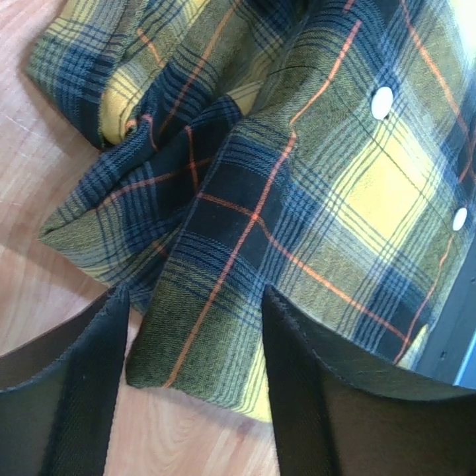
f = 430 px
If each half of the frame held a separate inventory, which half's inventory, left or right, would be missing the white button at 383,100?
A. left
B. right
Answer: A
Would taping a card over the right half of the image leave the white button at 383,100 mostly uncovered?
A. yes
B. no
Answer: B
